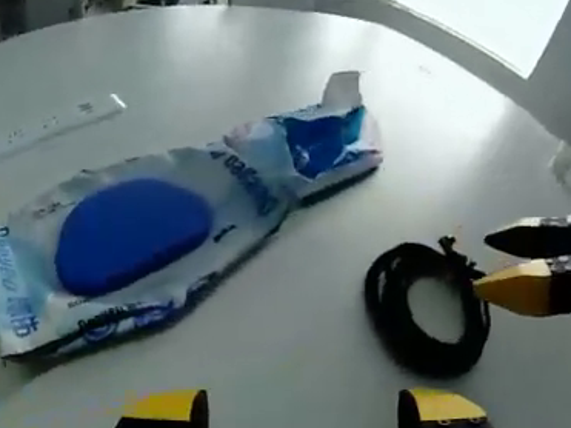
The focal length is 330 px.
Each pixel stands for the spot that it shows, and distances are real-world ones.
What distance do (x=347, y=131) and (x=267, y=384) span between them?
9.25 inches

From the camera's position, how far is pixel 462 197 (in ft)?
1.040

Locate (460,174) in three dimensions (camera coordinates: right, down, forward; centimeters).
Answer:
(21.0, -5.1, 35.2)

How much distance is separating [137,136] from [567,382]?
466 millimetres

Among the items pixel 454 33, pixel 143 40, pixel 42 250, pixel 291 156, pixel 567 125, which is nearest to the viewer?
pixel 42 250

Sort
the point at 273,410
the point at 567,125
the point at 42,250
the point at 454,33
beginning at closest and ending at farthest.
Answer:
the point at 273,410 → the point at 42,250 → the point at 567,125 → the point at 454,33

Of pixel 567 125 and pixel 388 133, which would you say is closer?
pixel 388 133

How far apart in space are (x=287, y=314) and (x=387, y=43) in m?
0.793

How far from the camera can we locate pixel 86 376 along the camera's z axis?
0.476 ft

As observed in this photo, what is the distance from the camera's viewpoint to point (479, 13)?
1.498 m

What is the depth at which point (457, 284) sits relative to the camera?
0.762 feet

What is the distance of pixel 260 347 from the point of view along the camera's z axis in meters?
0.179

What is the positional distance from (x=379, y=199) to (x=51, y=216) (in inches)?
11.12

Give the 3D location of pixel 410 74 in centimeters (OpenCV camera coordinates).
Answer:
(24.4, -28.8, 58.5)

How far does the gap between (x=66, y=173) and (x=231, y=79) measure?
245 millimetres

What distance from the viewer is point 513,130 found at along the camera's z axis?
0.557 metres

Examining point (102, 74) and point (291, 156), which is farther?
point (102, 74)

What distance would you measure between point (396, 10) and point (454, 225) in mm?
2214

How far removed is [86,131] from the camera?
0.951 ft

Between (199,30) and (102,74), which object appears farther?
(199,30)

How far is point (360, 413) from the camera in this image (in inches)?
6.19

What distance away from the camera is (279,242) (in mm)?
234

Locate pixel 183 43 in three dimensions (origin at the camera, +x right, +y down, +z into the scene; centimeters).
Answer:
(-18.0, -29.1, 48.6)
